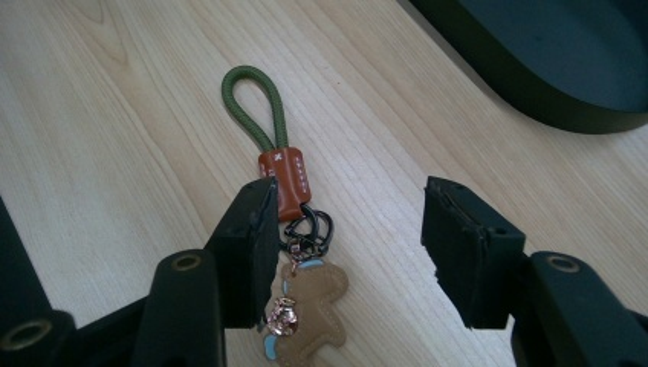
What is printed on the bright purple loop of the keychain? The keychain's loop is green, not purple, and no print is visible on it.
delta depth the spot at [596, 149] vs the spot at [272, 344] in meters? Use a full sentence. From the camera, the spot at [596, 149] is more distant than the spot at [272, 344] by 0.032 meters.
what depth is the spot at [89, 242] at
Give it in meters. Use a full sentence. The depth at the spot at [89, 242] is 0.186 meters.
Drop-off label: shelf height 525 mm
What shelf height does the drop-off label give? The label gives a shelf height of 525 mm.
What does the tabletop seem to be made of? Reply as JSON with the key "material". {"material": "wood or wood-effect laminate"}
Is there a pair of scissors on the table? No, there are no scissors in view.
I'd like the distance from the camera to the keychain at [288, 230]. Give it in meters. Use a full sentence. The camera's distance to the keychain at [288, 230] comes out to 0.182 meters.
